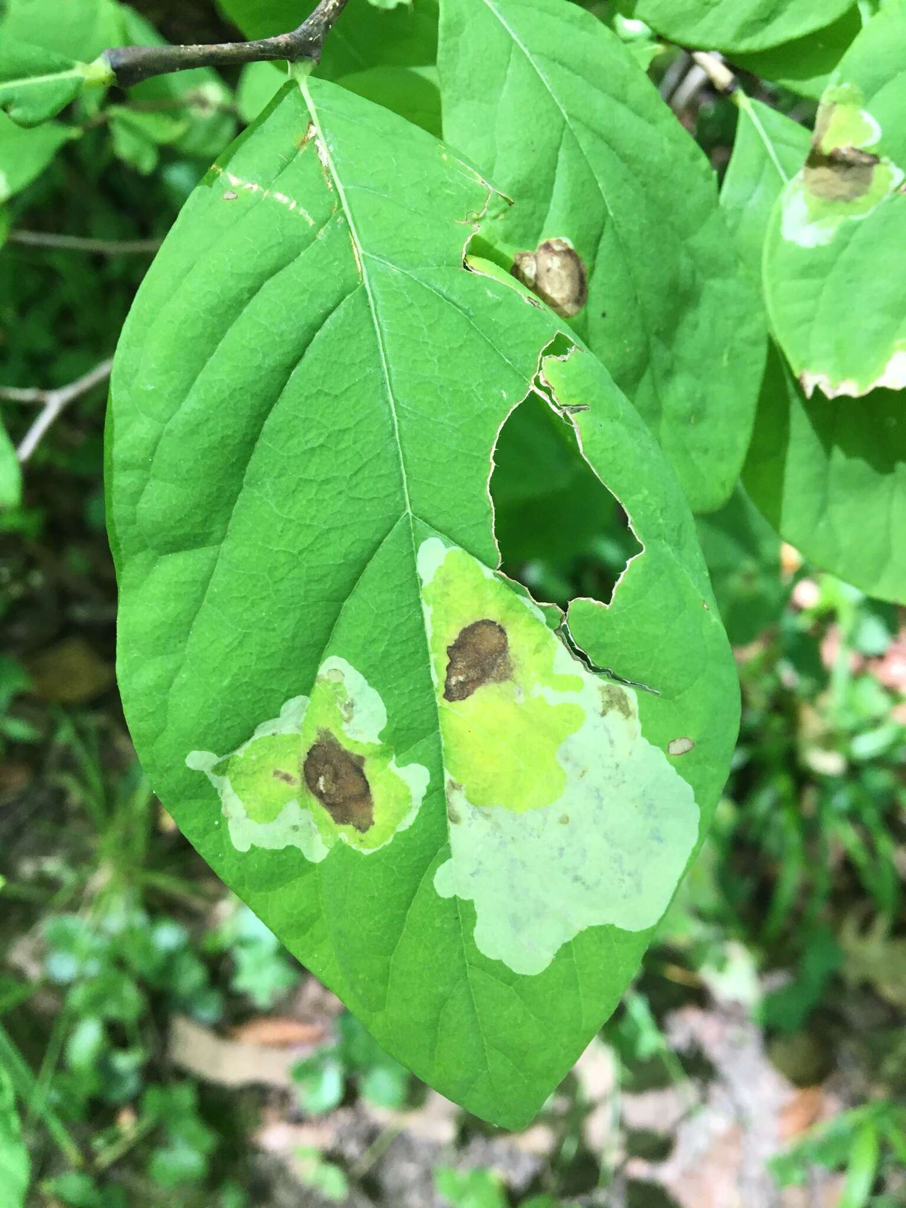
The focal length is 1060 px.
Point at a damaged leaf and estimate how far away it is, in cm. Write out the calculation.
Position in the image: (399, 608)
Edges: (268, 108), (537, 1108)
Size in pixels = √((537 − 268)² + (1108 − 108)²) = 1036 px
True size ≈ 9.5 cm
Depth = focal length × true size ÷ size in pixels = 1060 × 9.5 ÷ 1036 = 9.7 cm
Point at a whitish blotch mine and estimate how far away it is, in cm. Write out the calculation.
Position in the image: (545, 781)
Edges: (436, 538), (596, 925)
Size in pixels = √((596 − 436)² + (925 − 538)²) = 419 px
True size ≈ 3.8 cm
Depth = focal length × true size ÷ size in pixels = 1060 × 3.8 ÷ 419 = 9.6 cm
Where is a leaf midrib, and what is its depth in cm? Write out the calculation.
Position in the image: (407, 498)
Edges: (306, 85), (487, 1070)
Size in pixels = √((487 − 306)² + (1070 − 85)²) = 1001 px
True size ≈ 9.5 cm
Depth = focal length × true size ÷ size in pixels = 1060 × 9.5 ÷ 1001 = 10.1 cm
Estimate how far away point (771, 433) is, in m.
0.13
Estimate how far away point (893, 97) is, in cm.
11.1
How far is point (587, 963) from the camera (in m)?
0.10
